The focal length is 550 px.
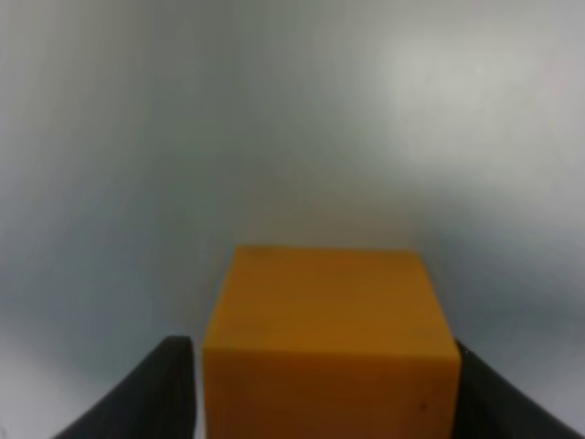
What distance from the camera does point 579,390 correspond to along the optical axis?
0.141 m

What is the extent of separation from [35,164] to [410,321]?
0.091 metres

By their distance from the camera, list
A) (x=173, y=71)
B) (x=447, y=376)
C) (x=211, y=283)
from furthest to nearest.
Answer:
(x=211, y=283) → (x=173, y=71) → (x=447, y=376)

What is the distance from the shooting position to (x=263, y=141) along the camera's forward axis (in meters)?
0.123

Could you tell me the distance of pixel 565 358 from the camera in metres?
0.138

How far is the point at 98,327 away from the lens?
14.7cm

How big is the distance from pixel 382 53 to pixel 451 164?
0.028 metres

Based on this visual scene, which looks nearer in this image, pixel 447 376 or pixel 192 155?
pixel 447 376

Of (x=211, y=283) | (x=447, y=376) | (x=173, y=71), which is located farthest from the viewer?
(x=211, y=283)

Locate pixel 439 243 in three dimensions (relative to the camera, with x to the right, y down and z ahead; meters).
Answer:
(0.034, 0.006, 0.129)

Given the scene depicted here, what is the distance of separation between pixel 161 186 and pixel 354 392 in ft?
0.212

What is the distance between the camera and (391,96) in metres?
0.116

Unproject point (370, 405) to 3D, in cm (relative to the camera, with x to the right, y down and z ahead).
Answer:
(1.4, 3.3, 9.7)

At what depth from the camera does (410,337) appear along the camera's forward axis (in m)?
0.100

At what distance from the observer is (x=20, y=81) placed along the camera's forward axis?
122 millimetres

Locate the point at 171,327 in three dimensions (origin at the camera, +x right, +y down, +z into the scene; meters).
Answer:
(-0.031, 0.029, 0.145)

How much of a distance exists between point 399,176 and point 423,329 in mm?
36

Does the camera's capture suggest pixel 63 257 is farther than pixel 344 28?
Yes

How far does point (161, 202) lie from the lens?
13.1cm

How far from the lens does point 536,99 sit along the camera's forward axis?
114 millimetres

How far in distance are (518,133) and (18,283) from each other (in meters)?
0.125

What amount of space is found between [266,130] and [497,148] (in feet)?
0.162

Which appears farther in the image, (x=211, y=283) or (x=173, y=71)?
(x=211, y=283)
